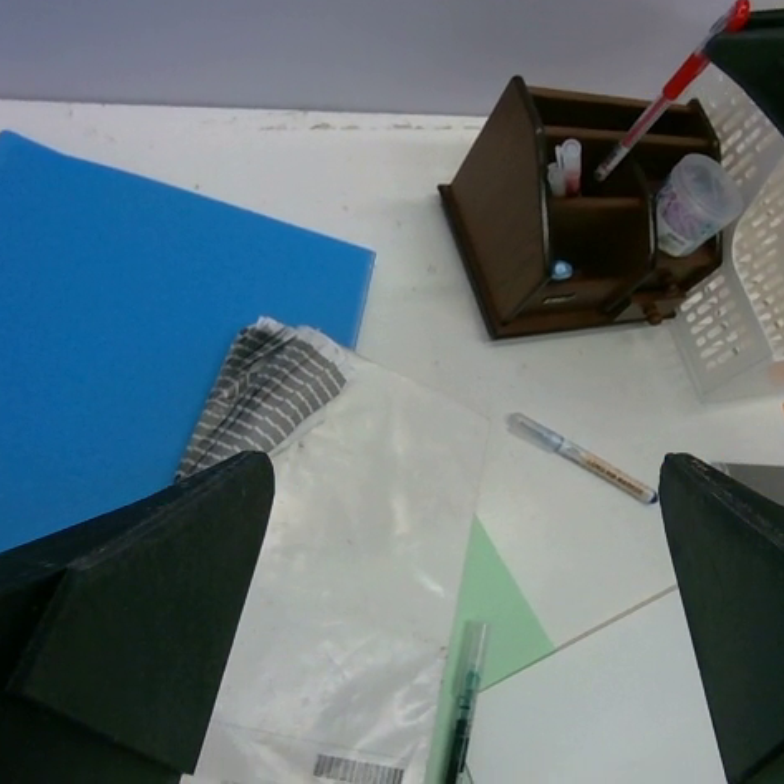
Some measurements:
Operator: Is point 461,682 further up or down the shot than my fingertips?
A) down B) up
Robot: A) down
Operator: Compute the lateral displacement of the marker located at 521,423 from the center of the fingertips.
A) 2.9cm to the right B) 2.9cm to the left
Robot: A) 2.9cm to the right
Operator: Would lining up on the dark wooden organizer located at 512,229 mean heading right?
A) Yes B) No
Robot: A) Yes
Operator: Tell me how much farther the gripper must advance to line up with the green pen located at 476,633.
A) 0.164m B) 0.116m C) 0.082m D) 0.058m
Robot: D) 0.058m
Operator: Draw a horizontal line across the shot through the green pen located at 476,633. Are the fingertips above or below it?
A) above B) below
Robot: A) above
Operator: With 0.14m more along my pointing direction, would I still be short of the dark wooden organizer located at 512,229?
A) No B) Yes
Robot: B) Yes
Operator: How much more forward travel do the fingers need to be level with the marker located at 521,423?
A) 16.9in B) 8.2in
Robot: B) 8.2in
